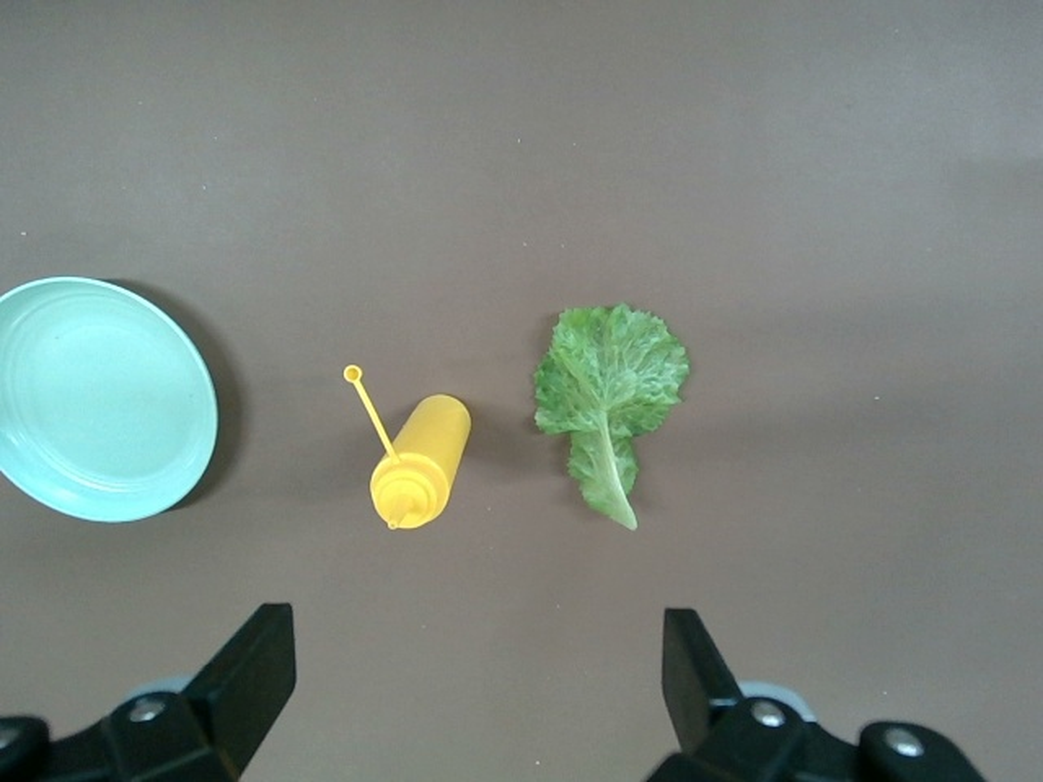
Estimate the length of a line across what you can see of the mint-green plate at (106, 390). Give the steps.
True size: about 19.5 cm
Opposite edges: (109, 284), (109, 520)
Apparent size = 520 - 284 = 236 px
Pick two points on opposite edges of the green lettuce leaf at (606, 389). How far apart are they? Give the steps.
True size: about 13.9 cm
Opposite edges: (575, 478), (634, 311)
Apparent size = sqrt((634 - 575)^2 + (478 - 311)^2) = 177 px
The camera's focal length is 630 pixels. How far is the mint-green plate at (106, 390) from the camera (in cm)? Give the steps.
Depth = focal length * true size / apparent size = 630 * 19.5 / 236 = 52.1 cm
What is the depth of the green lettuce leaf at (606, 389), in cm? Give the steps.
Depth = focal length * true size / apparent size = 630 * 13.9 / 177 = 49.5 cm
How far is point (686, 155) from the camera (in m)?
0.457
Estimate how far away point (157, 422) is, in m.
0.512
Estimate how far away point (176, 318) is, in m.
0.496
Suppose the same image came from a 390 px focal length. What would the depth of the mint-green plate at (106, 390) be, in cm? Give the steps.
Depth = focal length * true size / apparent size = 390 * 19.5 / 236 = 32.2 cm
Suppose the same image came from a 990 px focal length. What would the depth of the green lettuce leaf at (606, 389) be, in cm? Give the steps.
Depth = focal length * true size / apparent size = 990 * 13.9 / 177 = 77.7 cm
